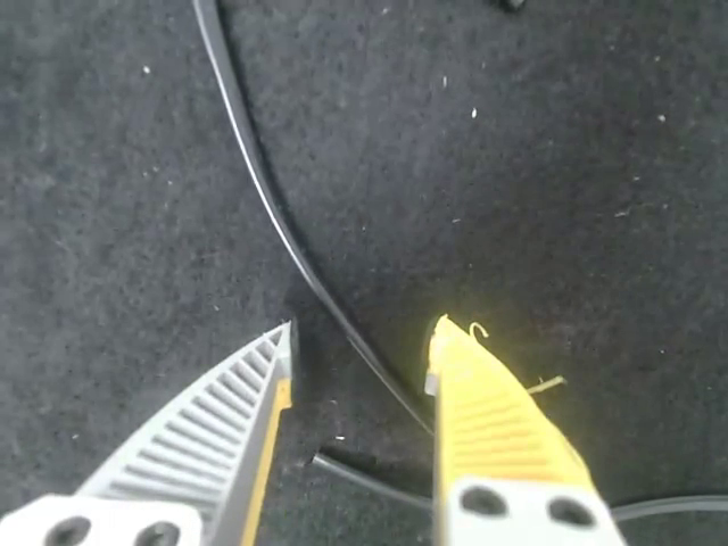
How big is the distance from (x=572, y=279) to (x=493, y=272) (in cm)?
2.0

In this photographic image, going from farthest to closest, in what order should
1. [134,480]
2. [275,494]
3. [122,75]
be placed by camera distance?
[275,494] > [122,75] > [134,480]

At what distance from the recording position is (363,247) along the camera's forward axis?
0.117 meters

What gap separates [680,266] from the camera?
0.127 meters

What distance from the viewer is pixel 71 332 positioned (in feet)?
0.376

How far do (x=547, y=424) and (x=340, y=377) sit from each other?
50 mm

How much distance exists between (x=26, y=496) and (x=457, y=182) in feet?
0.410

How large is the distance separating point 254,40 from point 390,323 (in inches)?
2.68

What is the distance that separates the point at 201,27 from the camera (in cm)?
10.2

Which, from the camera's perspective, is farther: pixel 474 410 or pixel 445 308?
pixel 445 308

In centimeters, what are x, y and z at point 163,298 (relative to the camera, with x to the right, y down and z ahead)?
(-4.1, 0.7, 11.5)

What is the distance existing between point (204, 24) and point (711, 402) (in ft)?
0.501

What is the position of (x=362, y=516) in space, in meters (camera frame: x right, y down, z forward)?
(0.003, 0.064, 0.133)

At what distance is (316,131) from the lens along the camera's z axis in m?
0.111

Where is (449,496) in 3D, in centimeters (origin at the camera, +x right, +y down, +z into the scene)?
(1.5, 3.4, 7.7)

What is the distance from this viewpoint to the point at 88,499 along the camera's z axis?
72mm

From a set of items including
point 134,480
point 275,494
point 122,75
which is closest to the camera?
point 134,480

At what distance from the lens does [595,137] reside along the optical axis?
117mm

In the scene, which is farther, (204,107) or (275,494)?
(275,494)

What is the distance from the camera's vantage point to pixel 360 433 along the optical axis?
12.8 cm

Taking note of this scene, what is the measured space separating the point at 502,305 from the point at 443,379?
0.029 m

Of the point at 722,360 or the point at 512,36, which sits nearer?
the point at 512,36

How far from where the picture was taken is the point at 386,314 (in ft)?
0.398
